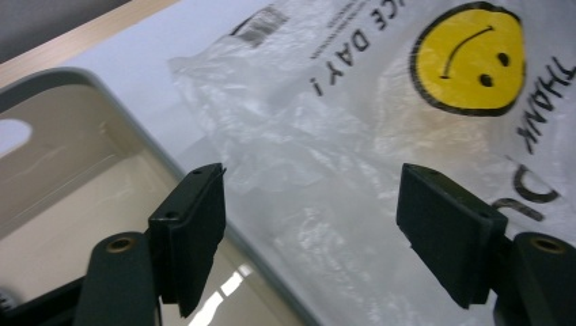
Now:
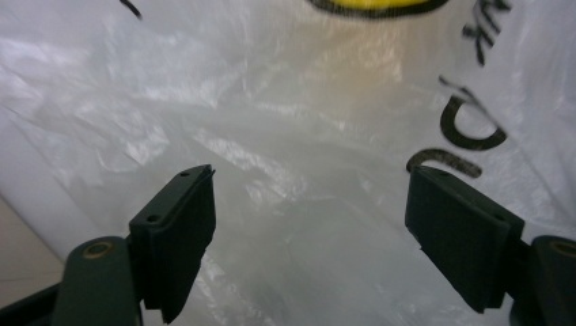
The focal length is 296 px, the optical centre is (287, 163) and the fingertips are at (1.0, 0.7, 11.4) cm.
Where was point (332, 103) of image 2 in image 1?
[438, 161]
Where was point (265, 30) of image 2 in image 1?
[396, 113]
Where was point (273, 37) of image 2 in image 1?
[401, 118]
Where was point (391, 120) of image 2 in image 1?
[479, 176]
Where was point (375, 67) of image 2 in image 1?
[469, 141]
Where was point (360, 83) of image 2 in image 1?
[456, 151]
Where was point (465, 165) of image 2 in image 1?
[531, 211]
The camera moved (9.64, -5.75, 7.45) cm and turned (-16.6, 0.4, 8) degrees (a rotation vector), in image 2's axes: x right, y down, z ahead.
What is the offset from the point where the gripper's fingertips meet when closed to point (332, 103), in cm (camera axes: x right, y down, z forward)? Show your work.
Same point in image 1: (438, 161)
Lens distortion: small
With the camera's turn undone = (438, 161) rotated by (16.6, -0.4, -8) degrees = (436, 50)
Shift in x = 436 − 332 = 104 px
Pixels from centre = 436 − 287 = 149 px
Depth = (focal length × move right − pixels from centre × move ahead) ÷ shift = (296 × 9.64 − 149 × 7.45) ÷ 104 = (2853.44 − 1110.05) ÷ 104 = 1743.39 ÷ 104 = 16.8 cm
Right of the camera = (x − centre x) × depth ÷ focal length = (332 − 287) × 16.8 ÷ 296 = 2.6 cm
Down from the camera = (y − centre y) × depth ÷ focal length = (103 − 163) × 16.8 ÷ 296 = -3.4 cm
From the fingertips = (right, down, depth) − fingertips = (2.6, -3.4, 16.8) − (1.0, 0.7, 11.4) = (1.6, -4.1, 5.4) cm
Between the fingers? no
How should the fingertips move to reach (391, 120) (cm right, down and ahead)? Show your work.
Same point in image 1: (479, 176)
Lens distortion: small
With the camera's turn undone = (479, 176) rotated by (16.6, -0.4, -8) degrees = (478, 61)
Shift in x = 478 − 391 = 87 px
Pixels from centre = 478 − 287 = 191 px
Depth = (focal length × move right − pixels from centre × move ahead) ÷ shift = (296 × 9.64 − 191 × 7.45) ÷ 87 = (2853.44 − 1422.95) ÷ 87 = 1430.49 ÷ 87 = 16.4 cm
Right of the camera = (x − centre x) × depth ÷ focal length = (391 − 287) × 16.4 ÷ 296 = 5.8 cm
Down from the camera = (y − centre y) × depth ÷ focal length = (120 − 163) × 16.4 ÷ 296 = -2.4 cm
From the fingertips = (right, down, depth) − fingertips = (5.8, -2.4, 16.4) − (1.0, 0.7, 11.4) = (4.8, -3.1, 5.0) cm
Between the fingers? no
